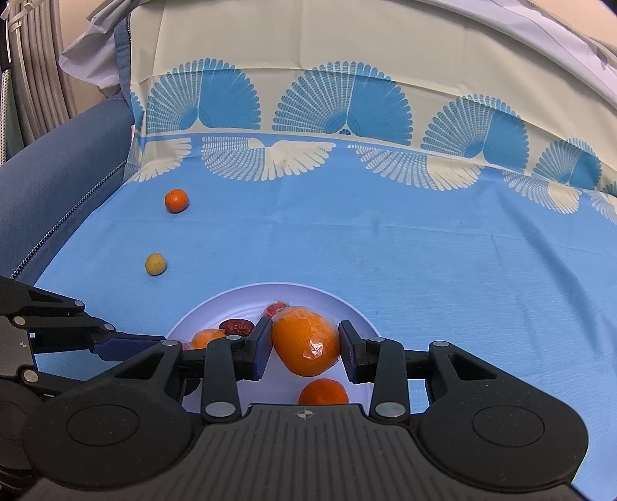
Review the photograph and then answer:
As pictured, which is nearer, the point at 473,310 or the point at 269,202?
the point at 473,310

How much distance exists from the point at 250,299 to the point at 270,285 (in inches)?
0.94

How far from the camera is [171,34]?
430 mm

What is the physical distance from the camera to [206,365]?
0.258ft

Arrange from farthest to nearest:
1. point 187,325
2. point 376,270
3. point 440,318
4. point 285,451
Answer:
1. point 376,270
2. point 440,318
3. point 187,325
4. point 285,451

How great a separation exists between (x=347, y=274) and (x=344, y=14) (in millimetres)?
489

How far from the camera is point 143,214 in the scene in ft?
1.377

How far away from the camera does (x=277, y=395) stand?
0.717 ft

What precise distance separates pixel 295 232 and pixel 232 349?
11.08 inches

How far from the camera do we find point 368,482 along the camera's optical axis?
3.6 centimetres

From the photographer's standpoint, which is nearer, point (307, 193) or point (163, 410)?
point (163, 410)

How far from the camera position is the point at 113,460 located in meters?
0.034

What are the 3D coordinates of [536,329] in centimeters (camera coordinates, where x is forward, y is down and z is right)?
(24.3, 8.1, 26.3)

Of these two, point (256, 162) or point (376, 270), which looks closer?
point (376, 270)

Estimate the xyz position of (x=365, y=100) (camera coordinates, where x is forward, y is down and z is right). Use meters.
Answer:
(0.495, -0.306, 0.120)

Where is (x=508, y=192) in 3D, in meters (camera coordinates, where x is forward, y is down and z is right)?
(0.437, -0.122, 0.384)

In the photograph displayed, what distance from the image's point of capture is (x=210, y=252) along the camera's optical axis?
1.157ft

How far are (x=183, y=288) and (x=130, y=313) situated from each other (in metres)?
0.071

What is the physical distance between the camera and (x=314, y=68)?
470 mm

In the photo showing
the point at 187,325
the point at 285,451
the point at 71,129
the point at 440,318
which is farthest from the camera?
the point at 71,129

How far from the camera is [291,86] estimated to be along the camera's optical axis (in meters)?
0.494

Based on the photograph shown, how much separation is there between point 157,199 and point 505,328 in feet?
1.781

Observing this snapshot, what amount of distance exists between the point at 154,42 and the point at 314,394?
2.336 ft
